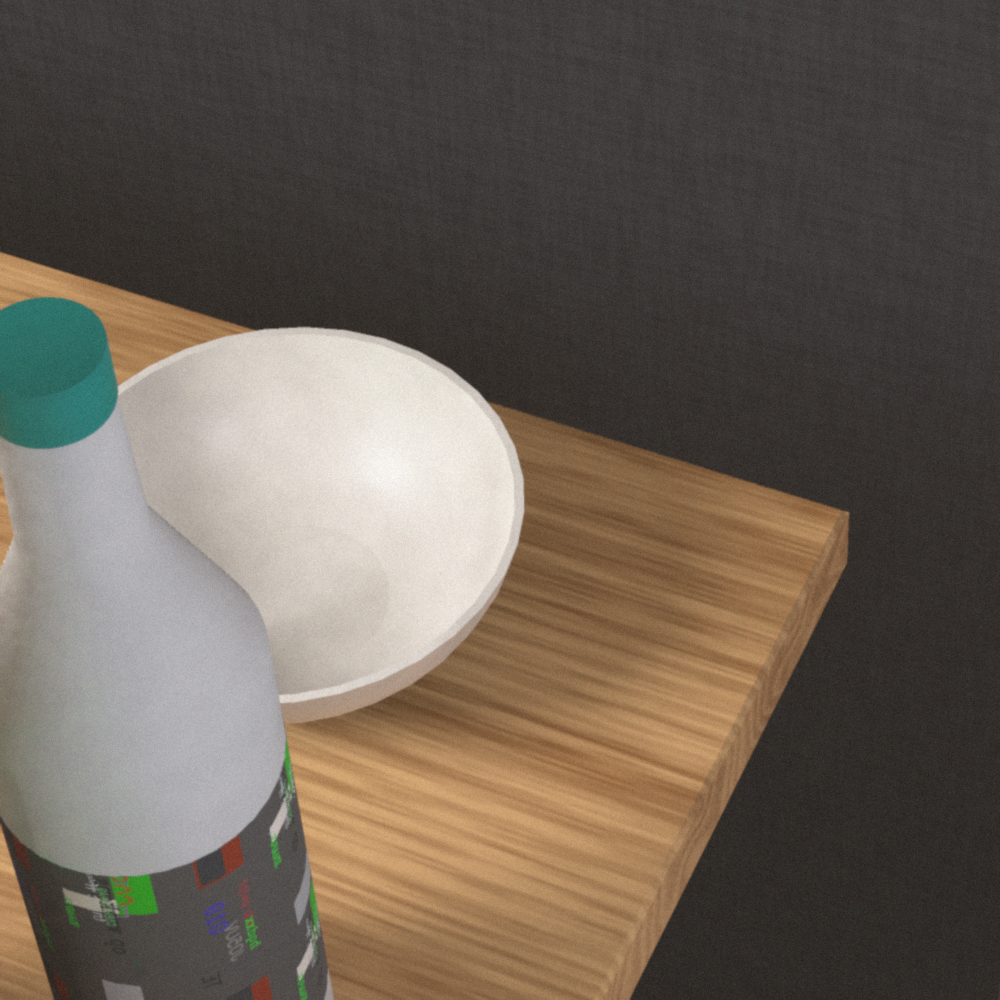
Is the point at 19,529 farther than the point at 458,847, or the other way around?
the point at 458,847

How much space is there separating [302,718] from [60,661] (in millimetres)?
221

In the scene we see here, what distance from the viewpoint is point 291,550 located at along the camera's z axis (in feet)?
3.47

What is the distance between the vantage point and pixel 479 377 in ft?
4.88

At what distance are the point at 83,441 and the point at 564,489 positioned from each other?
14.64 inches

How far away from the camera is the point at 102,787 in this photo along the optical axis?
774 mm

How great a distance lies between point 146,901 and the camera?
811 mm

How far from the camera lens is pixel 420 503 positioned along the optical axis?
3.462 ft

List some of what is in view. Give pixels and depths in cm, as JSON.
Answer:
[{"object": "bowl", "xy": [333, 499], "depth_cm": 106.8}]

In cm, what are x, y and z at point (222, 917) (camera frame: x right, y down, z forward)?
(-7.1, 10.6, 82.7)

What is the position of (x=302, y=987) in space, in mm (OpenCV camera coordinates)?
(-53, 132, 881)

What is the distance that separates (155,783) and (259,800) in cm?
4.2

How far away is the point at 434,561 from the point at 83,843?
27.1 cm

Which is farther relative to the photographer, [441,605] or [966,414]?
[966,414]

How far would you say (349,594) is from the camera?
3.423ft

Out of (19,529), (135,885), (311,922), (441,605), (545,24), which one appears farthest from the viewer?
(545,24)

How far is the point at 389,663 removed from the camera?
40.19 inches

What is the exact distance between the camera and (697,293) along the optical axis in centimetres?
138.0
